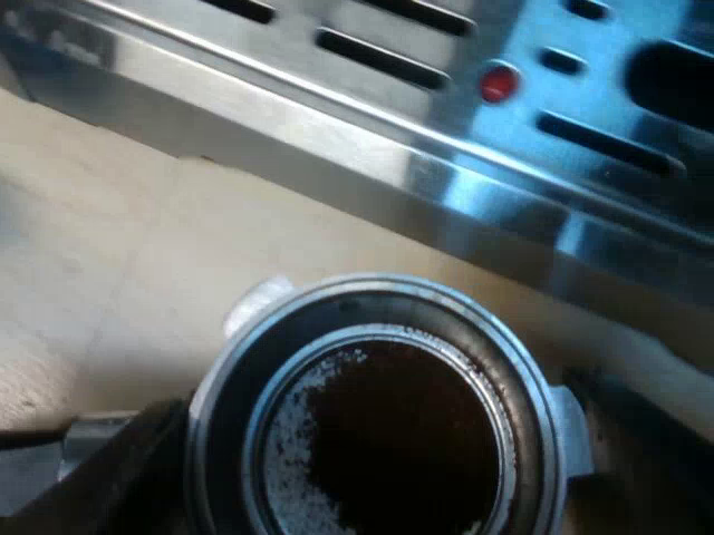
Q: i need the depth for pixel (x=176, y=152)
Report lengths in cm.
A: The camera is 22.2 centimetres from pixel (x=176, y=152).
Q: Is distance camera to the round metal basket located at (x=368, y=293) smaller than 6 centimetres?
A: No.
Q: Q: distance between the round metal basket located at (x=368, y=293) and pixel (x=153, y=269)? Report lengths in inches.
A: Best guess: 5.3 inches.
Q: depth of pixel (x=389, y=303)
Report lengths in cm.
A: Around 12.2 centimetres.
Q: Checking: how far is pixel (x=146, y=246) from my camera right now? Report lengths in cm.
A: Around 23.2 centimetres.
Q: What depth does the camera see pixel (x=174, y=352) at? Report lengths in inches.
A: 8.9 inches.
